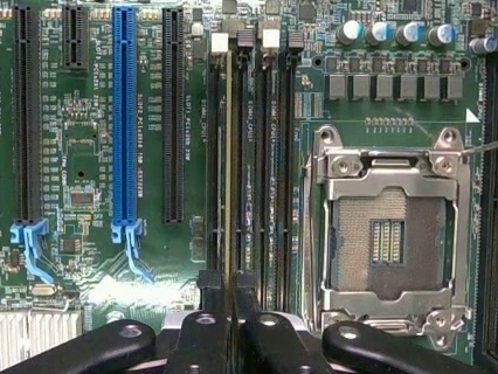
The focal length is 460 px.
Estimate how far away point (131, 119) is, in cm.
19.5
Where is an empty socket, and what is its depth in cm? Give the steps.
Position in the image: (388, 243)
Edge pixels: (321, 232), (467, 236)
Apparent size = sqrt((467 - 321)^2 + (236 - 232)^2) = 146 px
Real size ≈ 6.8 cm
Depth = focal length * real size / apparent size = 460 * 6.8 / 146 = 21.4 cm
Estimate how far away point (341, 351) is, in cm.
9.6
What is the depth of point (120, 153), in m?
0.192
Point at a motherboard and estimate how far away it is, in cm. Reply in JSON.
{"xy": [94, 120], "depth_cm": 19.9}
